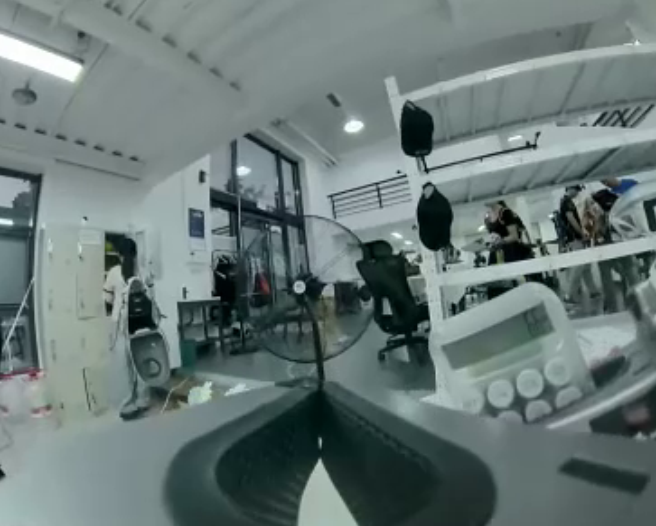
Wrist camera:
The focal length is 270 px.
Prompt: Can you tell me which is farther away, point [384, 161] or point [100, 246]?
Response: point [384, 161]

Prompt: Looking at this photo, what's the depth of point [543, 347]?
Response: 0.14 m

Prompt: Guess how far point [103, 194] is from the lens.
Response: 2.61 m

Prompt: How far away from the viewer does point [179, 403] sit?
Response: 2.03 m

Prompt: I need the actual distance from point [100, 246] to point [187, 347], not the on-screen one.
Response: 1.48 m

